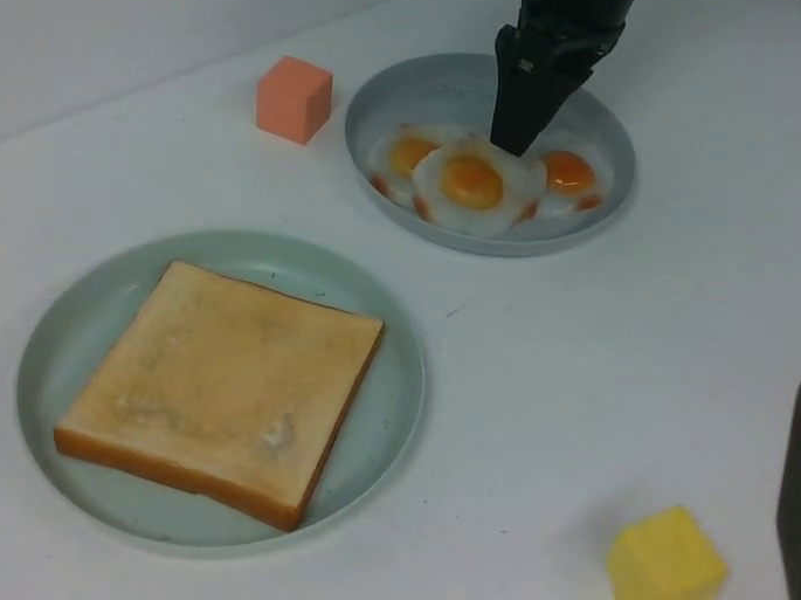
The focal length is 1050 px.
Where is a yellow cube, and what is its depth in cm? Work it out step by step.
Position in the image: (665, 558)
Edges: (607, 553), (720, 553)
Apparent span = 720 - 607 = 113 px
True span ≈ 4.8 cm
Depth = focal length * true span / apparent span = 1050 * 4.8 / 113 = 44.6 cm
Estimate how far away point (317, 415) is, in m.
0.491
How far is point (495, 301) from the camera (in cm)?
59.2
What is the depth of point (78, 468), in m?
0.476
